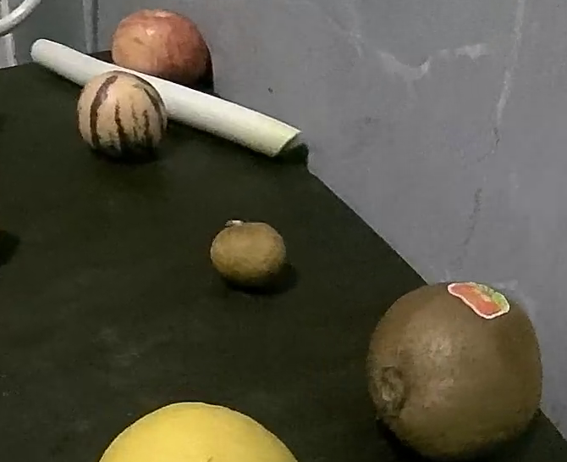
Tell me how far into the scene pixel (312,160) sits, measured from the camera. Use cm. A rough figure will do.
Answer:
36 cm
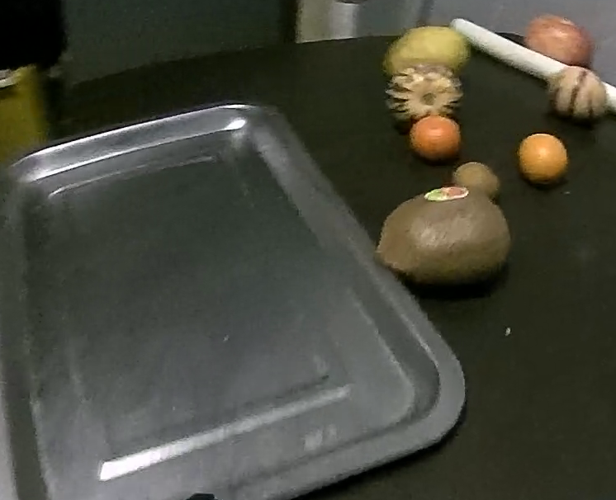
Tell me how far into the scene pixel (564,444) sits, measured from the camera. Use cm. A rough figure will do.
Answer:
24 cm
